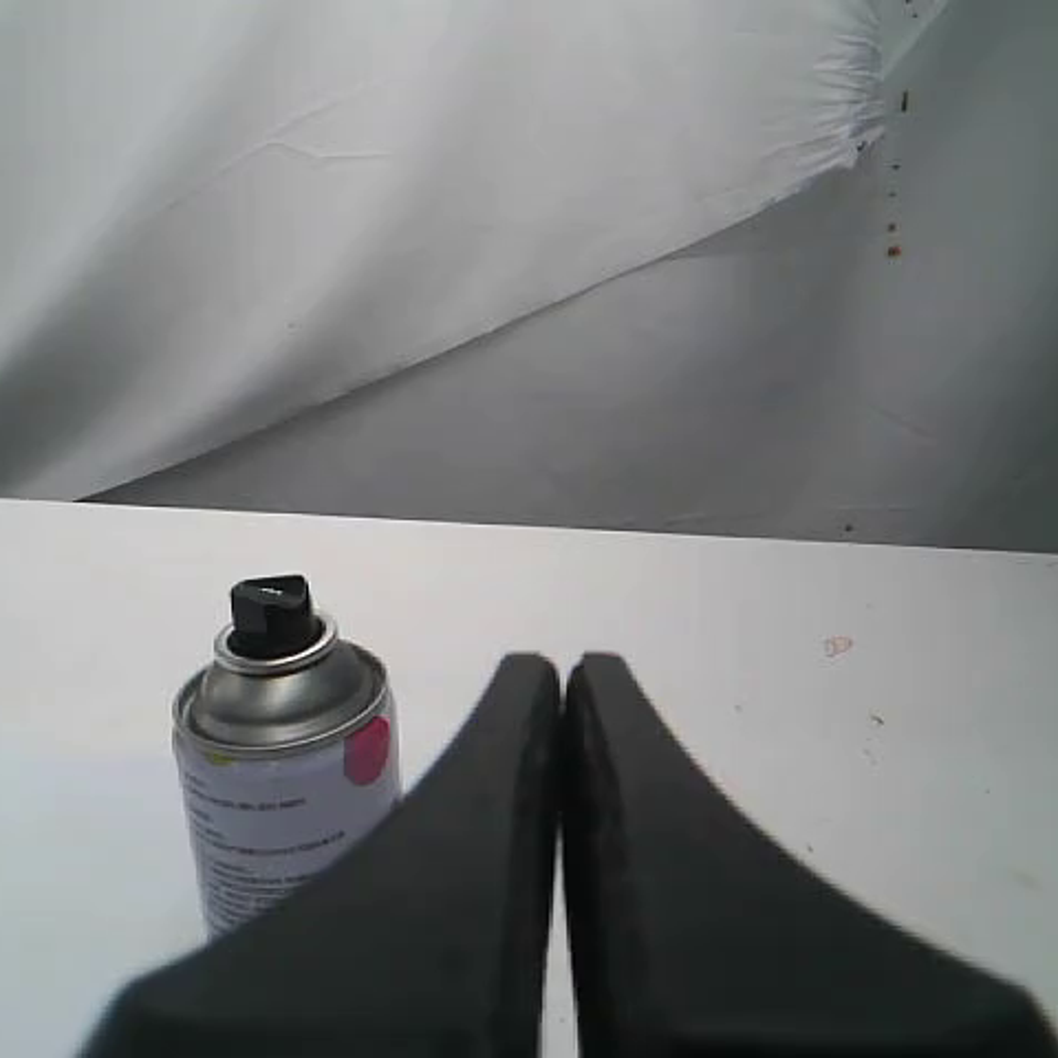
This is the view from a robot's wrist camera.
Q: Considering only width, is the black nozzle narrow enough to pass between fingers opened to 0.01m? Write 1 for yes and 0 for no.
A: 0
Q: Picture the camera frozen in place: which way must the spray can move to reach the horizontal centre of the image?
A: right
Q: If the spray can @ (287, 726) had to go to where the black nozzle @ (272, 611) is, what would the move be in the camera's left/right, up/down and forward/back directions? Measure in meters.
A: left 0.006, then up 0.029, then forward 0.007
